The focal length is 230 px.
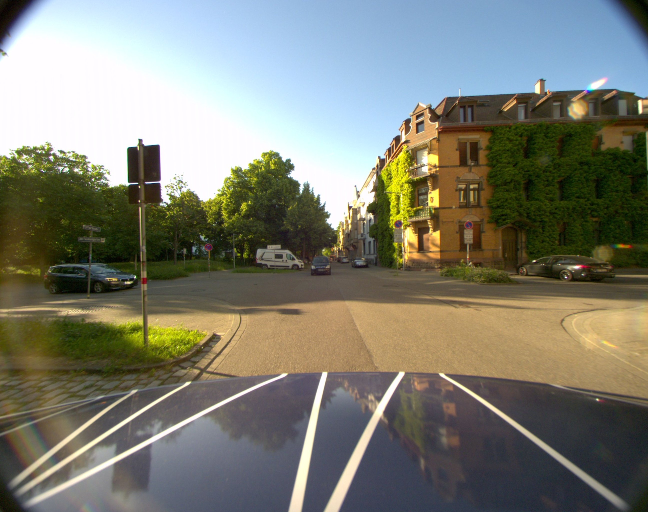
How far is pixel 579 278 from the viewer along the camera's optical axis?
1188 cm

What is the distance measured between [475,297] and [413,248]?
11485mm

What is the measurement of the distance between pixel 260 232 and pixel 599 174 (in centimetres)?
3193

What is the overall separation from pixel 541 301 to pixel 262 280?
1504 cm

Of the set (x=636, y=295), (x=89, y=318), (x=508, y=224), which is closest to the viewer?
(x=89, y=318)

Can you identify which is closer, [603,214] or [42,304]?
[42,304]

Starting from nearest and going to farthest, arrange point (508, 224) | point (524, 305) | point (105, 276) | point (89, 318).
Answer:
point (89, 318)
point (524, 305)
point (105, 276)
point (508, 224)

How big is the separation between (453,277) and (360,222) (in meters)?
36.2

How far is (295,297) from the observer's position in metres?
9.20

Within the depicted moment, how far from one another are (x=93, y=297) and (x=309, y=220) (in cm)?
2040

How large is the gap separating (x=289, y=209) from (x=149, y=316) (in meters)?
27.8

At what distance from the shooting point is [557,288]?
452 inches

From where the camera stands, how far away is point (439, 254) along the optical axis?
18462 mm

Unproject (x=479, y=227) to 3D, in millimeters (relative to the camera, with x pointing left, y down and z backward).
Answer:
(-12487, -2515, -18391)

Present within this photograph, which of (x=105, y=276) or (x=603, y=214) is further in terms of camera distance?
(x=603, y=214)

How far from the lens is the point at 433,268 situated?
1865 cm

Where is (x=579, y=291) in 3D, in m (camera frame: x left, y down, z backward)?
(-11.34, 1.48, -10.16)

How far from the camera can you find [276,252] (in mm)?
25855

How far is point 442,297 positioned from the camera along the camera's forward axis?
344 inches

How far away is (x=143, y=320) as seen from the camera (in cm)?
637

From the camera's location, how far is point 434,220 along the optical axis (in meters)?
18.3

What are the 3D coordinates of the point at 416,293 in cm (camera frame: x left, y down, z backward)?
(-392, 150, -976)

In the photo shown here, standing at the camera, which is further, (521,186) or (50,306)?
(521,186)
